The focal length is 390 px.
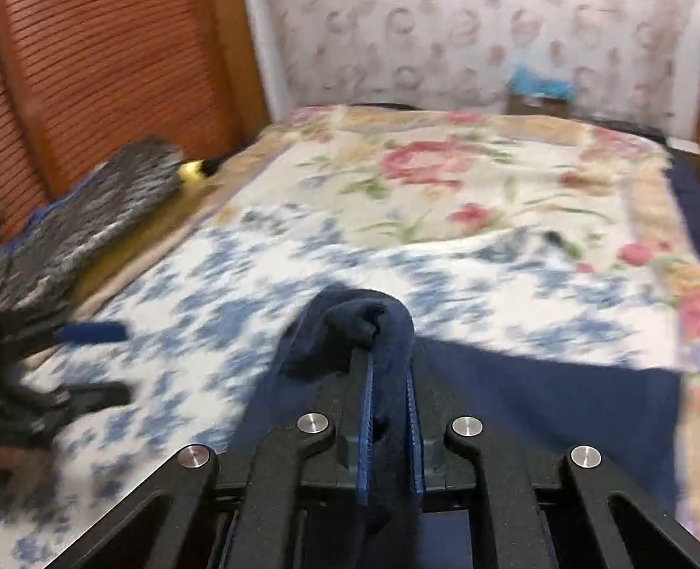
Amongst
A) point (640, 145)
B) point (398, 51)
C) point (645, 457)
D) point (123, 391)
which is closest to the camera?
point (645, 457)

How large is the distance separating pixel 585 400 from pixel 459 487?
0.600 ft

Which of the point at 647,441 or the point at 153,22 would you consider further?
the point at 153,22

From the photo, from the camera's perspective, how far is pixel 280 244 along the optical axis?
15.27 inches

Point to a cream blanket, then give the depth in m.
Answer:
(459, 185), 0.901 m

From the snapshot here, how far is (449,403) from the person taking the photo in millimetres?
87

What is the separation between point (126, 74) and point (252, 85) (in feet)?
4.421

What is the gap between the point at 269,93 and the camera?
2.184 meters

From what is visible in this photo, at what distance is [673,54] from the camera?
1078 millimetres

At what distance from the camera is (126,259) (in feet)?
1.238

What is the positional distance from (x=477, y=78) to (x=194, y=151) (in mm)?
1392

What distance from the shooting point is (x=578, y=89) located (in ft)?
4.744

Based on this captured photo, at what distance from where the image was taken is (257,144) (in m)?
1.185

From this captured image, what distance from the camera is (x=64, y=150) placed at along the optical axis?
0.723 meters

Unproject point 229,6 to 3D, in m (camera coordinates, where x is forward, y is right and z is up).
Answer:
(1.630, -0.699, 1.477)

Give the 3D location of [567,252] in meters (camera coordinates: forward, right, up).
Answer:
(0.669, 0.423, 0.057)

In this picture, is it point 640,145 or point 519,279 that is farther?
point 640,145

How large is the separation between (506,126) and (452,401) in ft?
4.047
